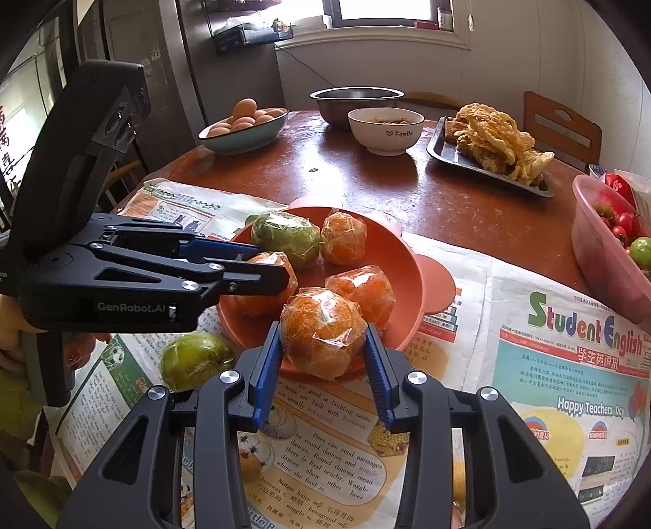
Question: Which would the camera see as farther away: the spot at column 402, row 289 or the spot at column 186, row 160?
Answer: the spot at column 186, row 160

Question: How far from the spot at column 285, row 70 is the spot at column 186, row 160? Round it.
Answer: 91 cm

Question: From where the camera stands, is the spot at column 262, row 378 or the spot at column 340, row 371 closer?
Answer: the spot at column 262, row 378

